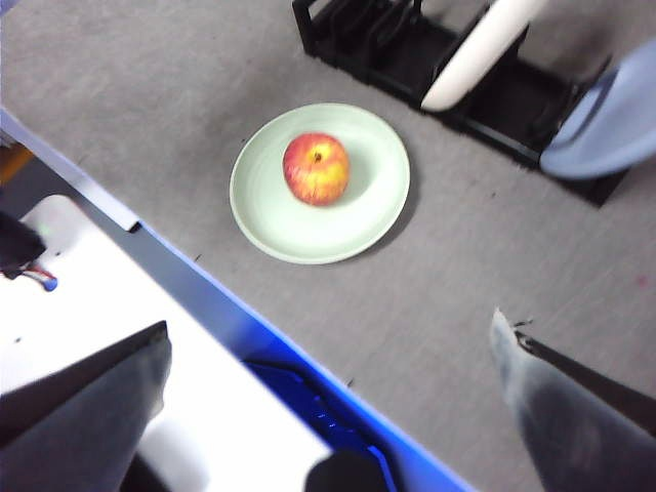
- how far away is the plate near (359, 195) from the camera in this shot
- 51.2 cm
- For this image, determine the depth of point (582, 123).
- 48.6 cm
- I need the depth offset of point (69, 226) relative to point (484, 67), please.
- 14.4 cm
- What distance separates point (339, 253) from the camera?
- 47.8 cm
- please estimate depth for point (385, 196)
- 50.2 cm
